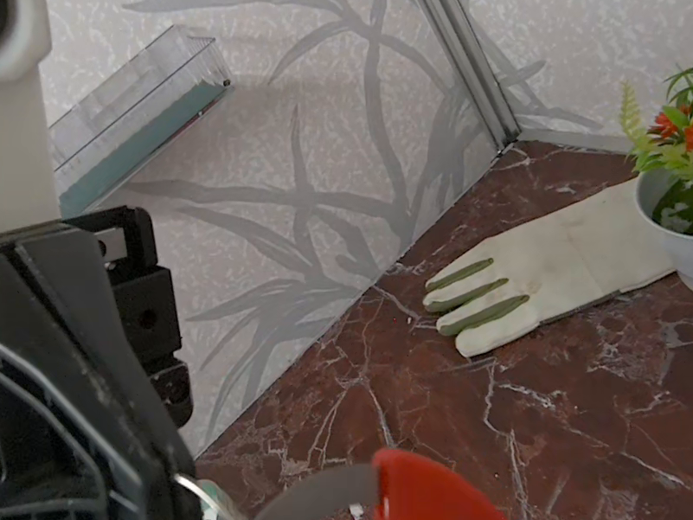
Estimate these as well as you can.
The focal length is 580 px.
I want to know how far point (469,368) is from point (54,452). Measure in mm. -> 531 mm.
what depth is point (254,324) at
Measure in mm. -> 819 mm.
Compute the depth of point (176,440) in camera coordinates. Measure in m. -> 0.100 m.
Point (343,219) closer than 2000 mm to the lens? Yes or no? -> Yes.
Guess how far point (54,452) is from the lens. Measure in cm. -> 13.5 cm.
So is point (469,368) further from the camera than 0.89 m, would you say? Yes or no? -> No.
